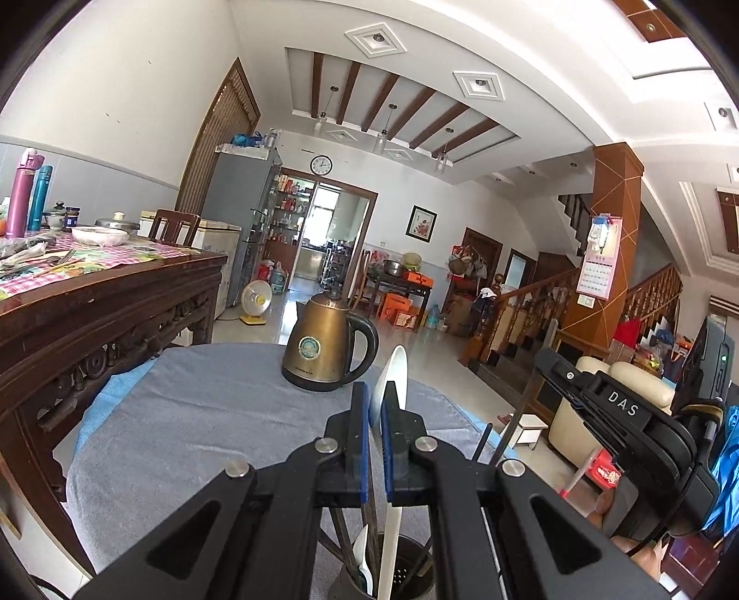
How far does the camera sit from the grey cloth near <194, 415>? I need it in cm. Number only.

40.1

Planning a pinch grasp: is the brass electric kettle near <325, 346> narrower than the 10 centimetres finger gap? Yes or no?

No.

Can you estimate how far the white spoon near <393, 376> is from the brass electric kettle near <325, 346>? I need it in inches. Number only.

19.9

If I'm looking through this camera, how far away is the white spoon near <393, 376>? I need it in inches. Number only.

5.3

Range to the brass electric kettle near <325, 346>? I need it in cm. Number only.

62.8

